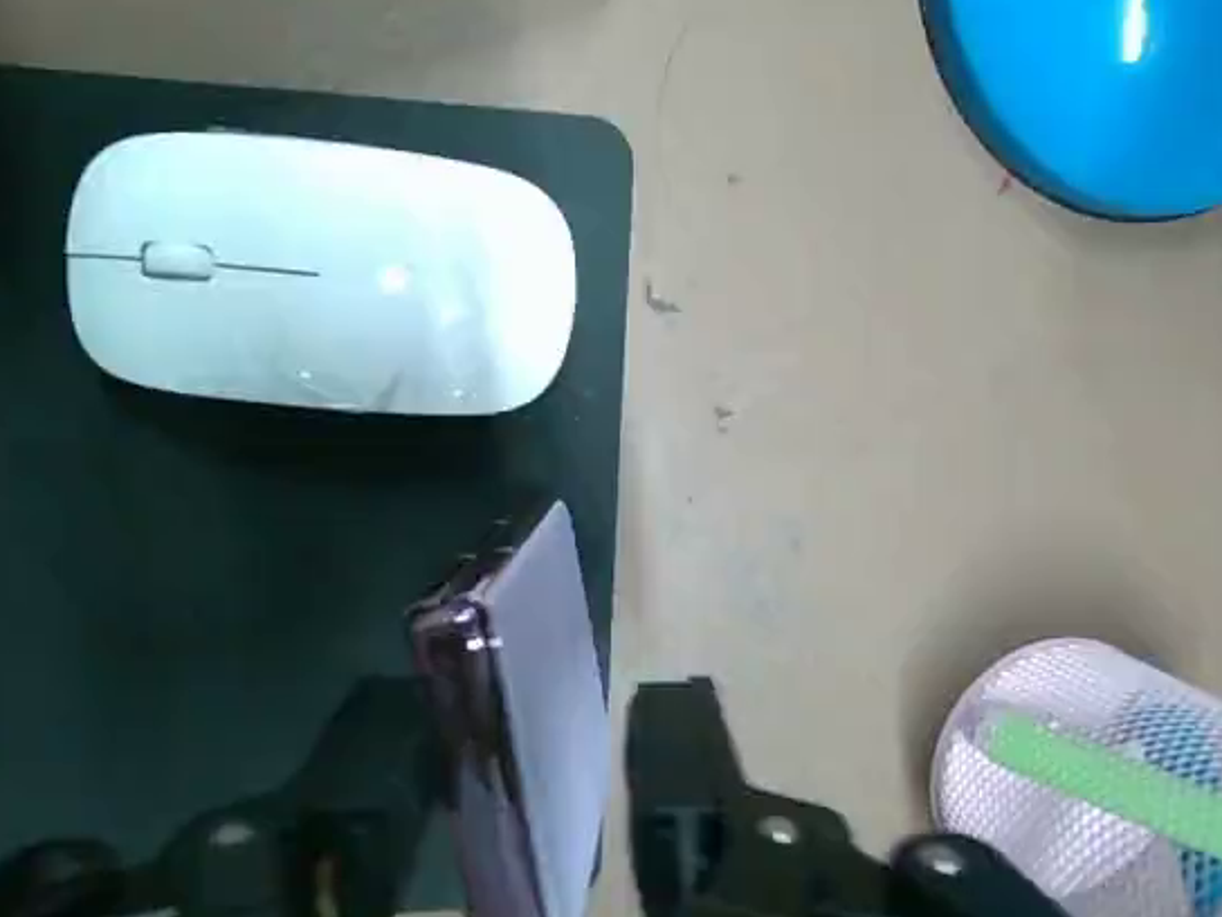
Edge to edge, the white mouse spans 5.7 centimetres.
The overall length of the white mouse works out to 11.0 centimetres.
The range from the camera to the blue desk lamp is 22.8 centimetres.
